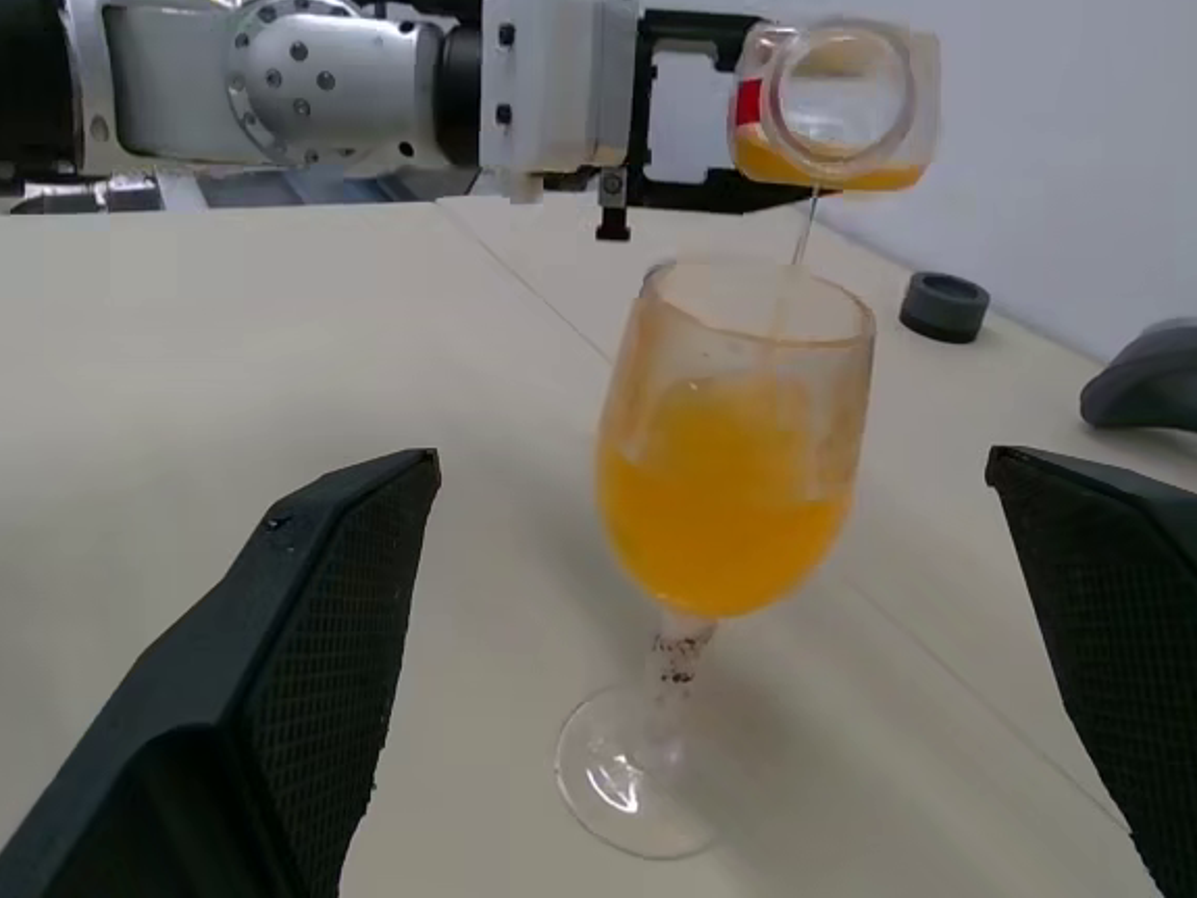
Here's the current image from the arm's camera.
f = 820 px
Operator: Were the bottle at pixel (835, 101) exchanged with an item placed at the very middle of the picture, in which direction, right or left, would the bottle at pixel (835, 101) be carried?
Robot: Left.
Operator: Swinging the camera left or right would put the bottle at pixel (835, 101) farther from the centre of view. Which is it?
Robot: Left.
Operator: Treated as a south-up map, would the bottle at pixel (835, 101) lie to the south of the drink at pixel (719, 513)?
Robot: Yes.
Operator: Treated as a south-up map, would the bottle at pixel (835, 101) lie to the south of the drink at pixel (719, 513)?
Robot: Yes.
